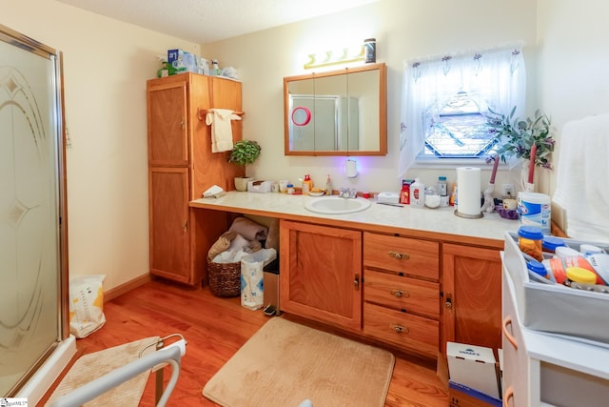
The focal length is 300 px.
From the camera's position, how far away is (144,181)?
264 centimetres

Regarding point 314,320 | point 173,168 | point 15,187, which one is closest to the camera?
point 15,187

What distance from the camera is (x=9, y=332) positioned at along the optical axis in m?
1.47

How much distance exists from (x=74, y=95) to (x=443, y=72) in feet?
8.43

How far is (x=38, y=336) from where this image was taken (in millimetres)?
1622

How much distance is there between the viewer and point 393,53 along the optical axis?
2160 mm

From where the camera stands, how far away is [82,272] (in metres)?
2.26

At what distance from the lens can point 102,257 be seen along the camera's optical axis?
2.38 meters

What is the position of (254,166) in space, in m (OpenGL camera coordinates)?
(-0.48, 0.36, -2.87)

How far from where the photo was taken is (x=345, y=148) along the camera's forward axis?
2.34m

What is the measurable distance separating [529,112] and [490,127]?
223 mm

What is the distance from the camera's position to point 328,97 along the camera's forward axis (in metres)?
2.35

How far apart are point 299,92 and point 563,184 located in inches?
76.3

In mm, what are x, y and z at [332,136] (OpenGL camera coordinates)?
(223, 529, -2379)

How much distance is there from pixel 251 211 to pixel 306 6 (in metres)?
1.57

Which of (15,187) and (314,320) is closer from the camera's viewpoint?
(15,187)

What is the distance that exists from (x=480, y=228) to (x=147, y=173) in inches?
101

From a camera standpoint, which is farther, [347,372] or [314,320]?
[314,320]

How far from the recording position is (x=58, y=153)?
1.67 metres

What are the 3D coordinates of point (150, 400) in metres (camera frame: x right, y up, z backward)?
(-0.75, -0.96, -1.47)

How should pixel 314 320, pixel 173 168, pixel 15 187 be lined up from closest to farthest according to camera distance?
pixel 15 187 < pixel 314 320 < pixel 173 168

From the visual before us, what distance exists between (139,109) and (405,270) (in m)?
2.46

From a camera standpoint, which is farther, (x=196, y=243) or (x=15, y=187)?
(x=196, y=243)
